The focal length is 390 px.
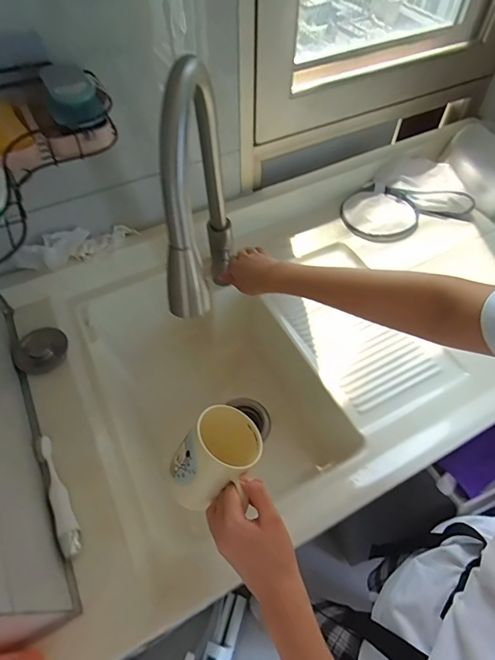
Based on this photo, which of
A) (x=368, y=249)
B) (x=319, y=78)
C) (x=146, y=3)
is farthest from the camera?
(x=368, y=249)

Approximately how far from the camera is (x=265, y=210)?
0.856 m

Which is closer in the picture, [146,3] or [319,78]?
[146,3]

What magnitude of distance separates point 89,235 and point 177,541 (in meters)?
0.522

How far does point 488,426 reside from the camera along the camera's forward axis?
59.2 centimetres

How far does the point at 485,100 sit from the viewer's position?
37.92 inches

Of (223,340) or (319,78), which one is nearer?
(319,78)

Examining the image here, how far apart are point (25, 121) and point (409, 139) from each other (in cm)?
80.3

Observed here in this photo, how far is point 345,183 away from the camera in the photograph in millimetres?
893

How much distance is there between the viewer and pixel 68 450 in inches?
22.09

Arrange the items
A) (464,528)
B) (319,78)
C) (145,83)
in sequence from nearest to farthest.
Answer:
1. (464,528)
2. (145,83)
3. (319,78)

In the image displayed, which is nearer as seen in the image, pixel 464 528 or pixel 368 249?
pixel 464 528

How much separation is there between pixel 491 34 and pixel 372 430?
2.750 feet

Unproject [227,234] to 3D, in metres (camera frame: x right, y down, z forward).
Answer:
(-0.035, -0.168, 0.697)

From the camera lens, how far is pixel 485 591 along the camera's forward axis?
0.334 metres

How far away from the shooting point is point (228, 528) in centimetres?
37.9

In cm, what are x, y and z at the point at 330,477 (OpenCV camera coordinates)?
(11.8, 21.0, 55.9)

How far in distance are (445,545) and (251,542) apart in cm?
24.7

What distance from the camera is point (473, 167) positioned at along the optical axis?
0.881 metres

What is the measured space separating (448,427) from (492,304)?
1.071 feet

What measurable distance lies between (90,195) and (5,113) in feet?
0.658

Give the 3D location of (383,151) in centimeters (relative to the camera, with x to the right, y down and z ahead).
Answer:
(31.3, -41.1, 90.7)

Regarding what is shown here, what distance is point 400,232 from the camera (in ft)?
2.706
